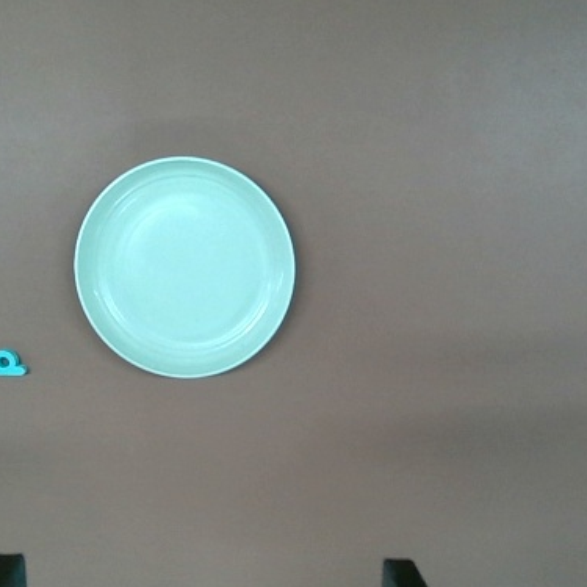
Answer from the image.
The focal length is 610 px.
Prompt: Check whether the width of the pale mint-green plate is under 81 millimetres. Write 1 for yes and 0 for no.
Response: 0

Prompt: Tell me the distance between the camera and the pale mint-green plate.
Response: Around 563 millimetres.

